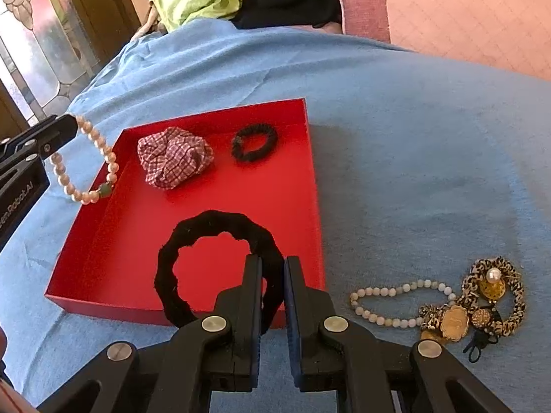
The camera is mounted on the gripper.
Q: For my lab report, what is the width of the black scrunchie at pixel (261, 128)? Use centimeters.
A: about 5.5 cm
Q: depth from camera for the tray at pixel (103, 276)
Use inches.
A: about 9.8 in
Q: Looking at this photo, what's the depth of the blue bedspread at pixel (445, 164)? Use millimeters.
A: about 262 mm
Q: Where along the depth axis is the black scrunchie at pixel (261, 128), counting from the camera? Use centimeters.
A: about 34.5 cm
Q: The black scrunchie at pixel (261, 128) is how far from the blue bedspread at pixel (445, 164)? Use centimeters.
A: about 20.5 cm
